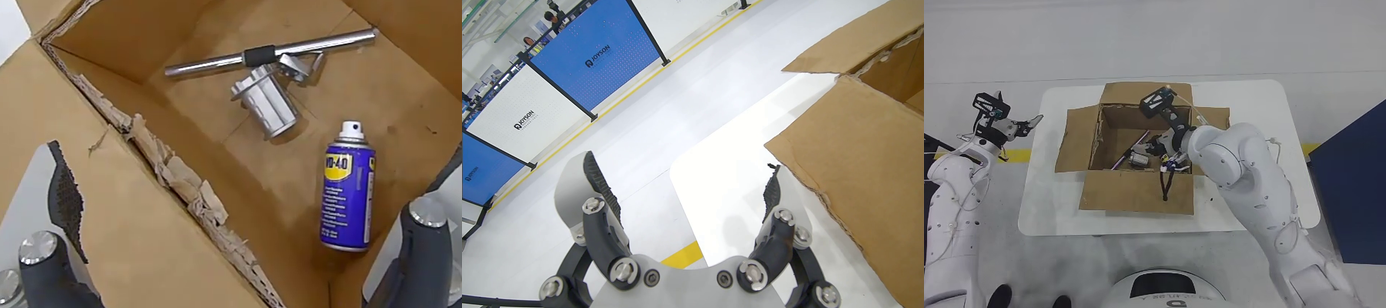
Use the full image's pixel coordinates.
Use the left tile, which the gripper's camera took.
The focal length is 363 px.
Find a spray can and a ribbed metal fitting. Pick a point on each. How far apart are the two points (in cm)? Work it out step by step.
Spray can: at (346, 197), depth: about 31.3 cm
Ribbed metal fitting: at (268, 101), depth: about 34.4 cm
Difference in the image plane: about 10.8 cm
Depth difference = 34.4 - 31.3 = 3.1 cm
Straight-line distance = sqrt(difference in the image plane^2 + depth difference^2) = sqrt(10.8^2 + 3.1^2) = 11.2 cm
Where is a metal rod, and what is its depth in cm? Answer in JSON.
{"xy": [270, 52], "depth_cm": 37.5}
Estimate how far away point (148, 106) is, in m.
0.341
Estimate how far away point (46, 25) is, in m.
0.263
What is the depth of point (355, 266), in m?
0.336
